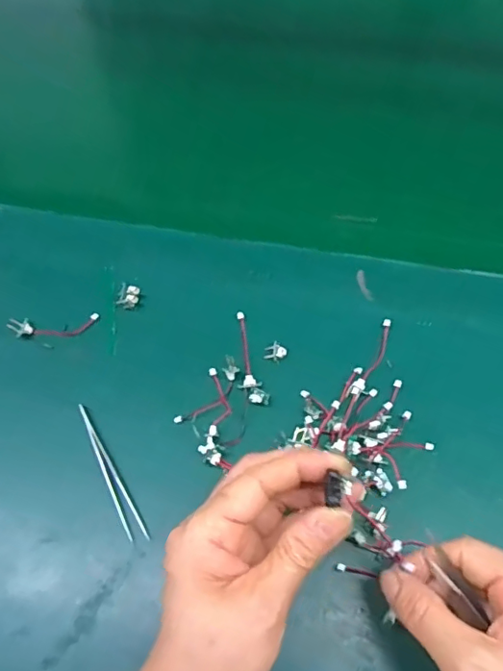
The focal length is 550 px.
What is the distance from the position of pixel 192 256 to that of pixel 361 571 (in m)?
0.264

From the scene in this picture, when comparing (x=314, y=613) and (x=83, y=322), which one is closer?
(x=314, y=613)

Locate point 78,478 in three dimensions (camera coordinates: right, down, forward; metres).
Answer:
(-0.112, 0.094, 0.351)

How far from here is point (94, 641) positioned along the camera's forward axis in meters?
0.307

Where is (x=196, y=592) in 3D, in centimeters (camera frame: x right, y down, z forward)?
(-2.5, 11.5, 23.0)

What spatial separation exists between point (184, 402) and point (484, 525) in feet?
0.694

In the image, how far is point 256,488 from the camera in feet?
0.827

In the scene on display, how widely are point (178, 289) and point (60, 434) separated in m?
0.138

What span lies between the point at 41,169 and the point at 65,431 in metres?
1.963

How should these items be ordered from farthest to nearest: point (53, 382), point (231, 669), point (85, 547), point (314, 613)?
point (53, 382)
point (85, 547)
point (314, 613)
point (231, 669)

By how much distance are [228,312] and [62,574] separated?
21.0 cm

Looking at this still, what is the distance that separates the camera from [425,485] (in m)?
0.338

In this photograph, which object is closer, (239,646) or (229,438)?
(239,646)

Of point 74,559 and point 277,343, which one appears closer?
point 74,559

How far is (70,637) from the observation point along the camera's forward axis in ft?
1.007

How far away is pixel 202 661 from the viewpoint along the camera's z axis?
0.215 m

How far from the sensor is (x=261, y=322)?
40.6cm

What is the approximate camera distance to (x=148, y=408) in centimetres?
37.6

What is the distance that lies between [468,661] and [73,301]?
0.350m

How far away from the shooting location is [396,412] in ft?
1.178

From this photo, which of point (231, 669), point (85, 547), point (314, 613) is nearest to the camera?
point (231, 669)

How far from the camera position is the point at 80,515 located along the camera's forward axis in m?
0.338

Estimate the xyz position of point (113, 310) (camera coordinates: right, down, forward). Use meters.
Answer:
(-0.103, -0.016, 0.421)
